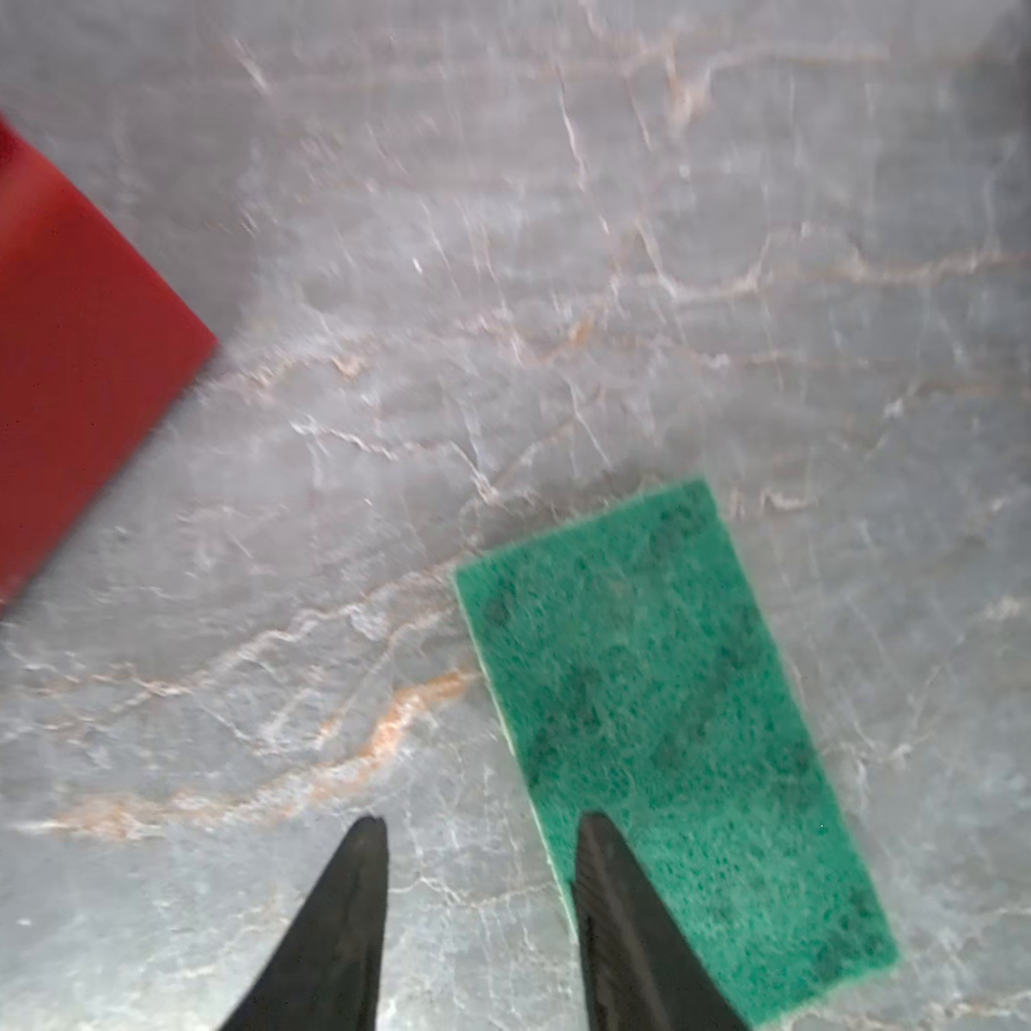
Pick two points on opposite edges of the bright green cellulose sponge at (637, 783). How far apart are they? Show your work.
Real span ≈ 6.7 cm
Edge pixels: (539, 823), (800, 717)
Span in pixels = √((800 - 539)² + (823 - 717)²) = 282 px
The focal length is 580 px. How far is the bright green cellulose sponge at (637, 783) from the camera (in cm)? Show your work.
Distance = focal length × real span / span in pixels = 580 × 6.7 / 282 = 13.8 cm
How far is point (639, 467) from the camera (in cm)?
16.8
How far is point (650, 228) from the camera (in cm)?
17.8
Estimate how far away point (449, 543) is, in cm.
16.3
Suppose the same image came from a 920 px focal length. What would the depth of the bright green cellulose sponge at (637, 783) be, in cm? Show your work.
Distance = focal length × real span / span in pixels = 920 × 6.7 / 282 = 21.9 cm
